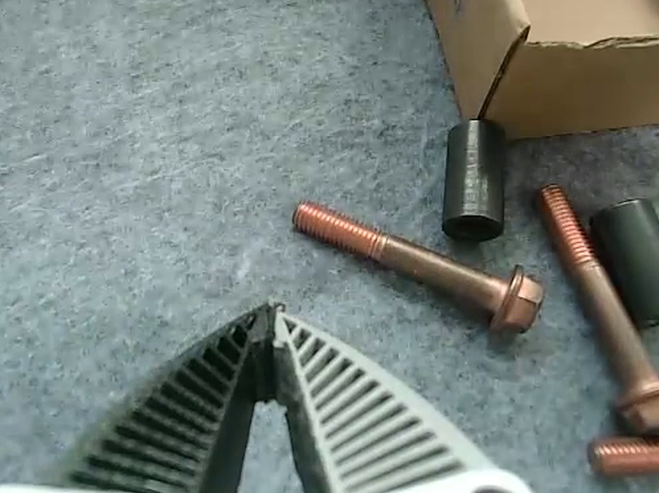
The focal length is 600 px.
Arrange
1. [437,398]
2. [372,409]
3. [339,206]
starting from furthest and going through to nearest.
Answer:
1. [339,206]
2. [437,398]
3. [372,409]

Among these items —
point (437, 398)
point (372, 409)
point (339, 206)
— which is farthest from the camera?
point (339, 206)

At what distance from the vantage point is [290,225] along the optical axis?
186 millimetres

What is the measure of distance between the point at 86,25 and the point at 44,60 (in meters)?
0.02

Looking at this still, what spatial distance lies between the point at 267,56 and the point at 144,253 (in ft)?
0.28

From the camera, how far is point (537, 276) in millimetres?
181

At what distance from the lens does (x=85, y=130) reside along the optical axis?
0.20 m

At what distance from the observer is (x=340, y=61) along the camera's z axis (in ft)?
0.70

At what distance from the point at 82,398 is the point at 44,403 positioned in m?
0.01

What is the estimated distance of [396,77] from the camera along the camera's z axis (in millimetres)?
210

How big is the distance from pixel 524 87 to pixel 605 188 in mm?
46

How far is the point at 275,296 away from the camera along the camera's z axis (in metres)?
0.18

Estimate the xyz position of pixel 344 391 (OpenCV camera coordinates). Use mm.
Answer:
(3, 25, 103)

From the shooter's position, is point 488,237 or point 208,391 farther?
point 488,237

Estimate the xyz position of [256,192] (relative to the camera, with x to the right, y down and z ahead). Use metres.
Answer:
(-0.024, -0.017, 0.191)

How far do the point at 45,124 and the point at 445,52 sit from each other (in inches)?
5.54

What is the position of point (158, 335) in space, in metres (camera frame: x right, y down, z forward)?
(-0.049, 0.026, 0.171)

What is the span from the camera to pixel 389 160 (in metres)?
0.20

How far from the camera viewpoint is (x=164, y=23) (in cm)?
22.0

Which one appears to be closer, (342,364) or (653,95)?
(342,364)

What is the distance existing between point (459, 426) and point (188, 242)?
0.10 m

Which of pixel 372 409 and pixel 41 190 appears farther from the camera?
pixel 41 190

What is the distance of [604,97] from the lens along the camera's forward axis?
0.18 m
